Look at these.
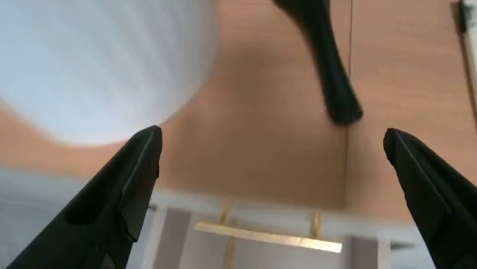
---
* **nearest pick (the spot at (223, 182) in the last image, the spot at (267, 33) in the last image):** The spot at (223, 182) in the last image
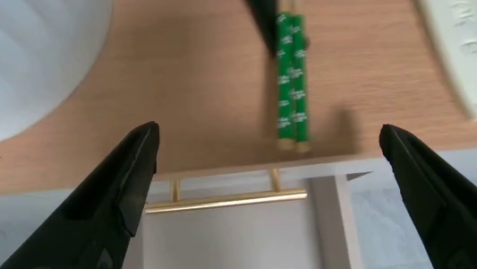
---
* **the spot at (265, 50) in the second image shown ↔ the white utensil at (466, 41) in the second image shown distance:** 0.13 m
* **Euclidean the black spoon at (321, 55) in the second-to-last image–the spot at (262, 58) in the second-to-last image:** 0.04 m
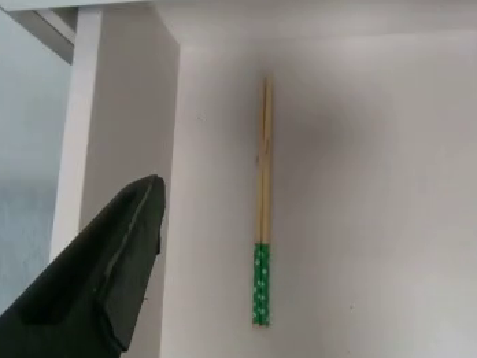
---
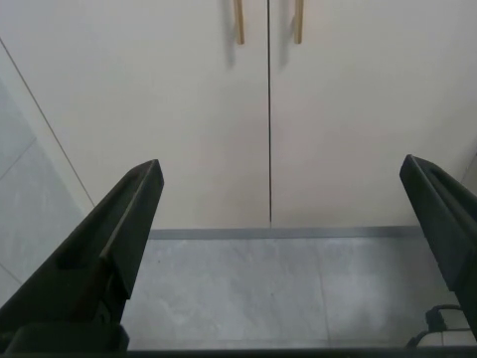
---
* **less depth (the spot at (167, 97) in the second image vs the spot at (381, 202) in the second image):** The spot at (167, 97) in the second image
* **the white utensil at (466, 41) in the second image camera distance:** 0.18 m
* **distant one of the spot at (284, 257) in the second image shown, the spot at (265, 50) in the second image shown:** The spot at (284, 257) in the second image shown
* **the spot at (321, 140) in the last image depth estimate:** 0.58 m
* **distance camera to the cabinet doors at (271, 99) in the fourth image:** 0.53 m
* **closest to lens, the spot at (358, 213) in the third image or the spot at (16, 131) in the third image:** The spot at (358, 213) in the third image
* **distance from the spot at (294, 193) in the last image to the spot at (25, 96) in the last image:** 0.51 m
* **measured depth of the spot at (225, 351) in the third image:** 0.39 m
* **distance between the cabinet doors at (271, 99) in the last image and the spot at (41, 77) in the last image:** 0.36 m
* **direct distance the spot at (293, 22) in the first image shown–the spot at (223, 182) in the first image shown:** 0.14 m
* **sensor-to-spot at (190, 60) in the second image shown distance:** 0.18 m
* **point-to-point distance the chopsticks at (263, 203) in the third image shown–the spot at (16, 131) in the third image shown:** 0.27 m
